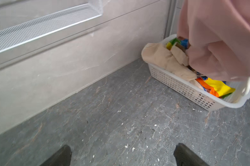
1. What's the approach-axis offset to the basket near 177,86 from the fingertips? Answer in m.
Around 0.323 m forward.
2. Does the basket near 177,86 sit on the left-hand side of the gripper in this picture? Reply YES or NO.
NO
